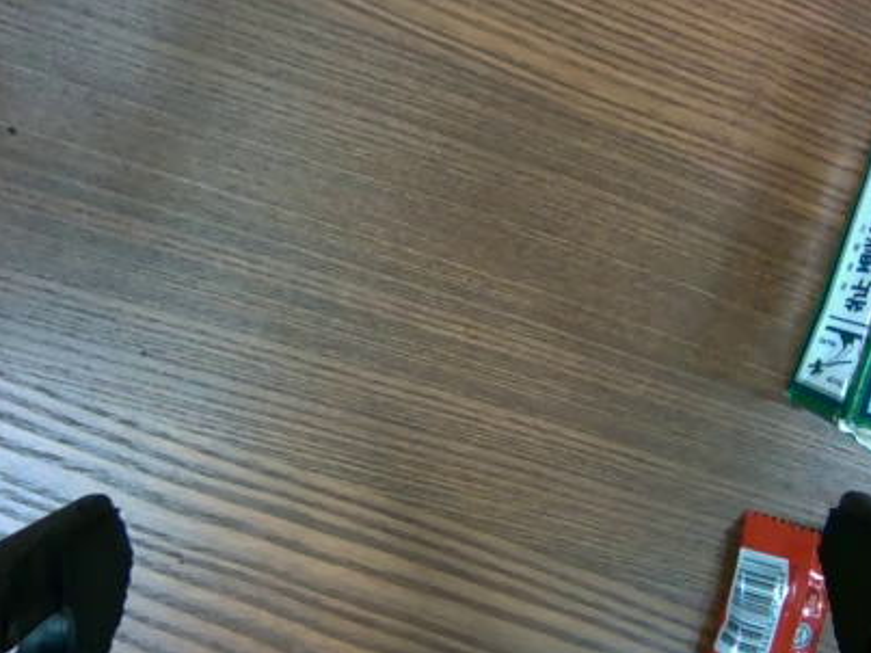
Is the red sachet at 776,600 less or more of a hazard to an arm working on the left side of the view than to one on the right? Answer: less
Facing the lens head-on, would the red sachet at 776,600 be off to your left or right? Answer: left
